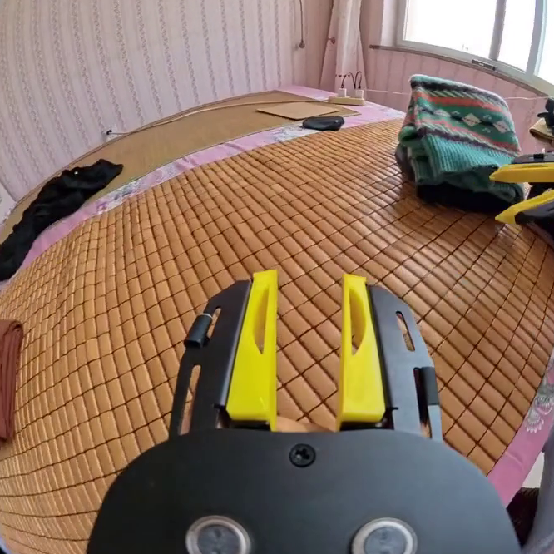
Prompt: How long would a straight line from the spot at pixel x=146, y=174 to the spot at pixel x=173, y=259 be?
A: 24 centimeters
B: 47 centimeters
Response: B

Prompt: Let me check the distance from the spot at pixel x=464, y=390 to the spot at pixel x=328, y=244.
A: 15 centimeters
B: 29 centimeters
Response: B

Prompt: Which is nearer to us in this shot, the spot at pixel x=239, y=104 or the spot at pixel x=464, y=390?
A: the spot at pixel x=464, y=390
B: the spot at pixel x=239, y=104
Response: A

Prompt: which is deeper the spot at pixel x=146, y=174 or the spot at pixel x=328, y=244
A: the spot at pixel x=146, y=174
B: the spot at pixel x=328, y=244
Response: A

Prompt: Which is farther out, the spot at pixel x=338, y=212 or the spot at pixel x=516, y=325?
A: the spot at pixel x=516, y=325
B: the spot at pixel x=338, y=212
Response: B

